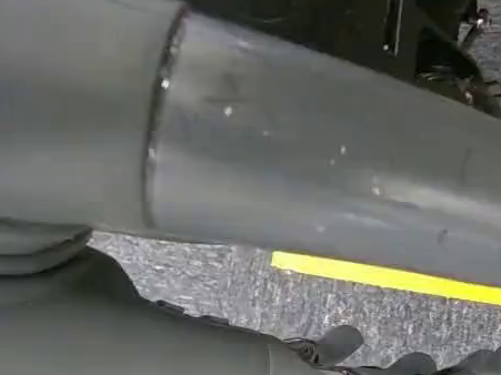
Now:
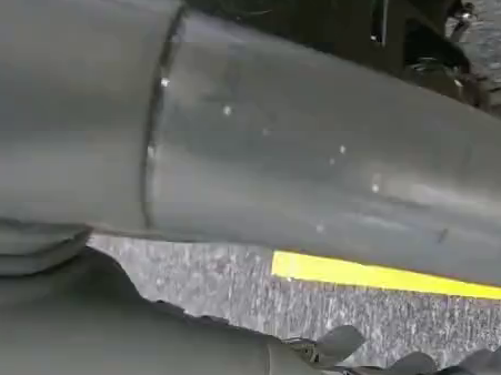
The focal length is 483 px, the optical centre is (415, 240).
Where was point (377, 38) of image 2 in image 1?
[389, 47]
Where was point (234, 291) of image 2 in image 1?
[233, 281]
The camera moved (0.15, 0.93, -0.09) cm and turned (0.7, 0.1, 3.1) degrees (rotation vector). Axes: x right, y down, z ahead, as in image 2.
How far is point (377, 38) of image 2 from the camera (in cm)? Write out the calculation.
Same point in image 1: (389, 47)
Lens distortion: small
Without the rotation = (389, 47) rotated by (-0.7, -0.1, -3.1) degrees = (378, 55)
Parallax in y = 55 - 38 = 17 px
Pixels from centre = 55 - 240 = -185 px
Depth = (focal length * move down - pixels from centre * move ahead) / parallax = (483 * 0.93 - (-185) * (-0.09)) / 17 = (449.19 - 16.65) / 17 = 432.54 / 17 = 25.4 cm
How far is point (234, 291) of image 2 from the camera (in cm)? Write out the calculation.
Same point in image 1: (233, 281)
Lens distortion: small
Without the rotation = (233, 281) rotated by (-0.7, -0.1, -3.1) degrees = (234, 297)
Parallax in y = 297 - 291 = 6 px, too small to triangulate
Depth ~ 83.9 cm
